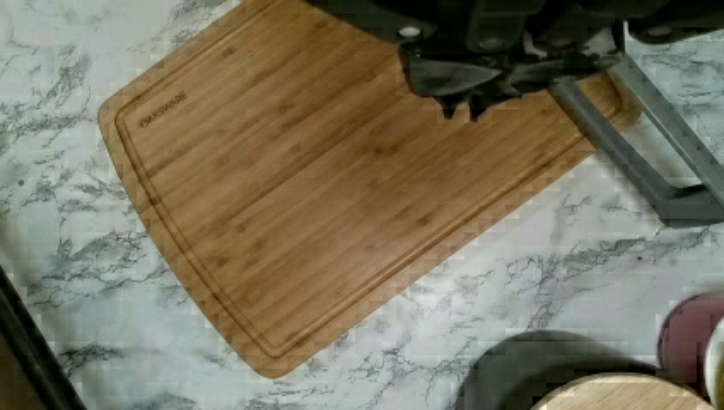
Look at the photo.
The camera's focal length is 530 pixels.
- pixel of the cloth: not visible
